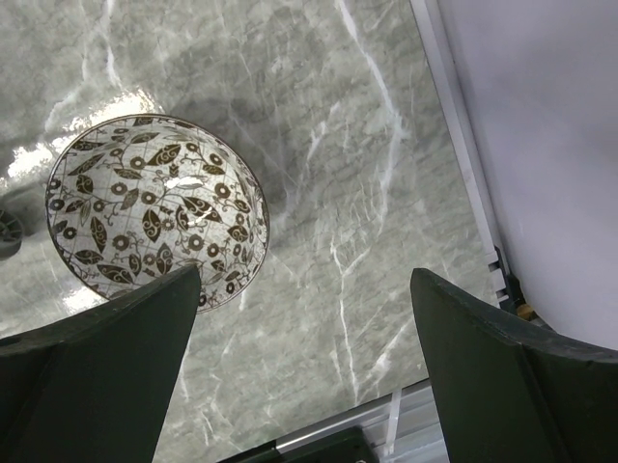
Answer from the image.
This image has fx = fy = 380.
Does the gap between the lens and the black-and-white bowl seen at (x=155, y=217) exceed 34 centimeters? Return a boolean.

False

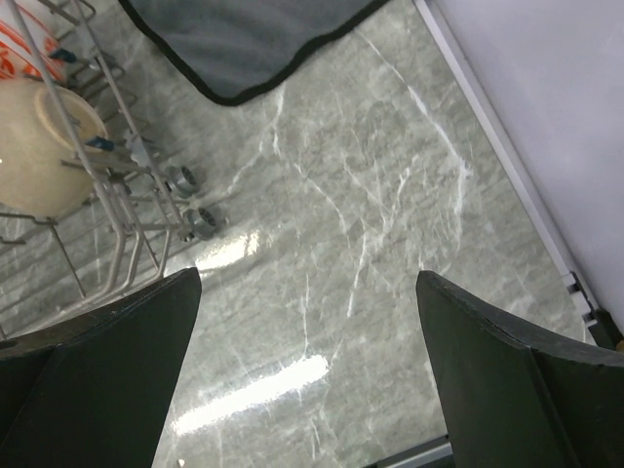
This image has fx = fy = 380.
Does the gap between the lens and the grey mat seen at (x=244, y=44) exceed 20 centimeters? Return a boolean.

True

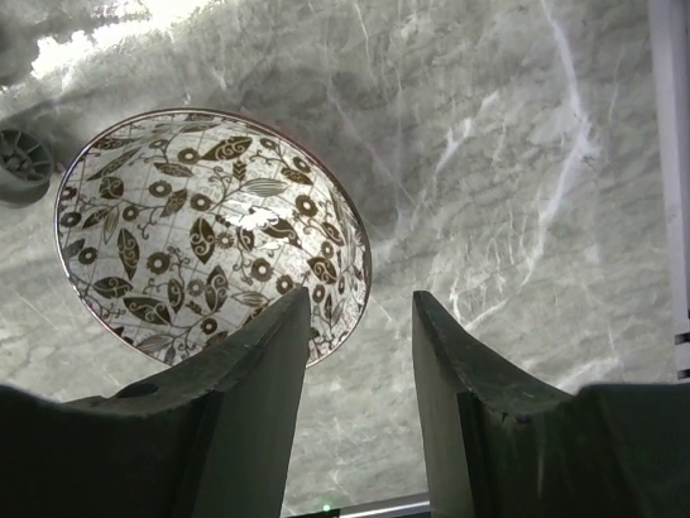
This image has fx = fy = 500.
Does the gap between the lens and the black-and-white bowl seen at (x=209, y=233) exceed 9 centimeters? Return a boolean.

True

